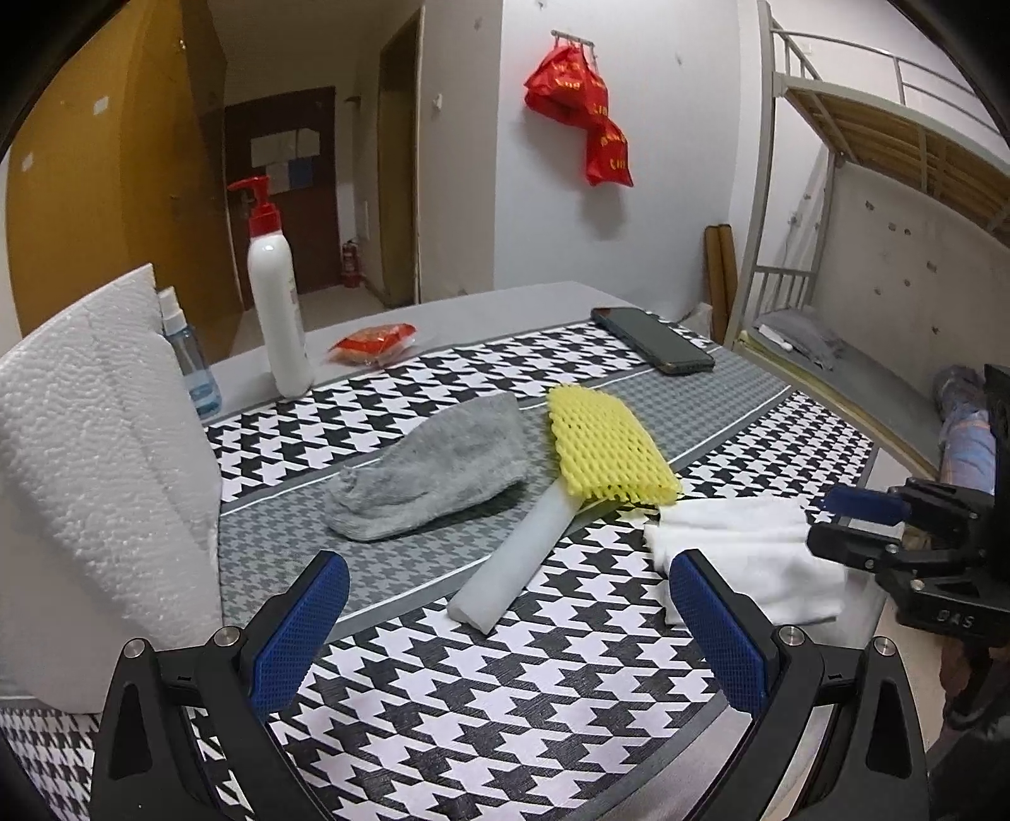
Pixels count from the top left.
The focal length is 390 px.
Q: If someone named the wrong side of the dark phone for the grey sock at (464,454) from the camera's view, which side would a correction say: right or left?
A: left
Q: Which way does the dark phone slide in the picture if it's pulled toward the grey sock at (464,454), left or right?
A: left
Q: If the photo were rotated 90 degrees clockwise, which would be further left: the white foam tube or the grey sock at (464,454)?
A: the white foam tube
